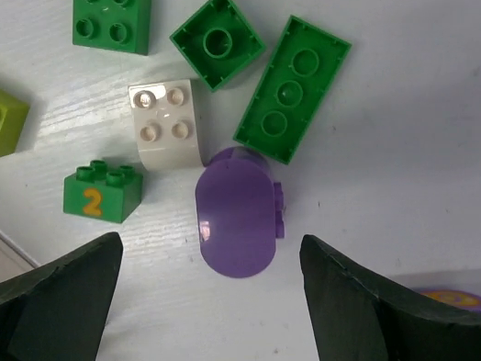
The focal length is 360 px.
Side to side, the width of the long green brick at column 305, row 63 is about 1.2 inches.
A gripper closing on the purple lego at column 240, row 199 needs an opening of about 1.7 inches.
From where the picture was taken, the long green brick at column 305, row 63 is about 6.8 inches away.
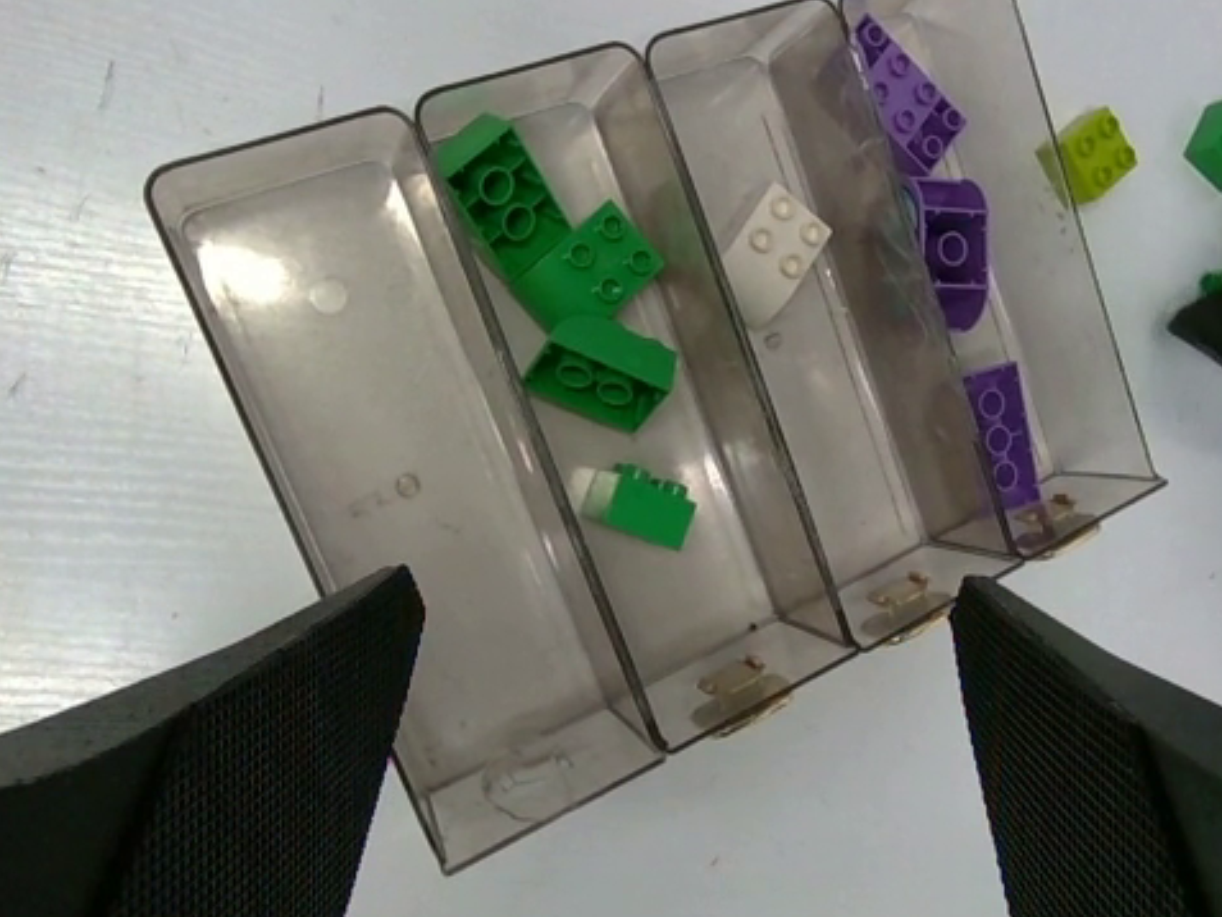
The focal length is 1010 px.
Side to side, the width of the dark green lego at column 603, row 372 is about 1.8 inches.
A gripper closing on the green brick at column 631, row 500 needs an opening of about 0.9 inches.
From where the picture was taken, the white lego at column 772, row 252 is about 15.5 inches away.
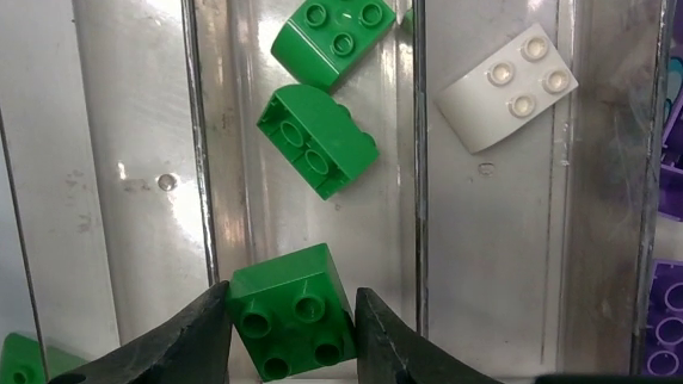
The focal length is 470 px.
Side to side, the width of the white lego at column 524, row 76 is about 1.2 inches.
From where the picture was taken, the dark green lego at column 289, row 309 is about 5.3 inches away.
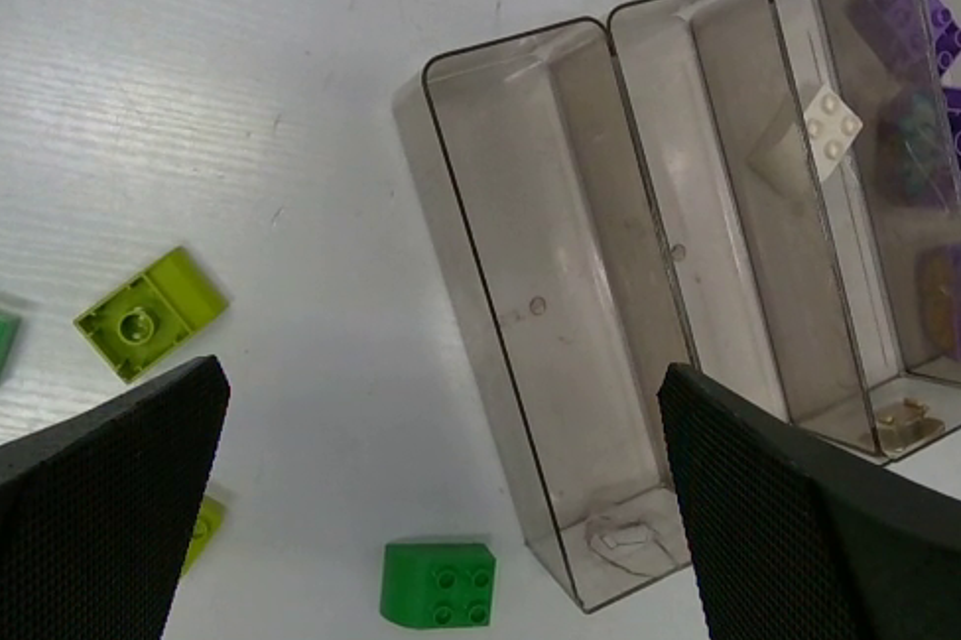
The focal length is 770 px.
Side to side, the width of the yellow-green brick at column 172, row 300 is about 1.2 inches.
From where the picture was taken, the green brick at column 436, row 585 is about 13.1 inches away.
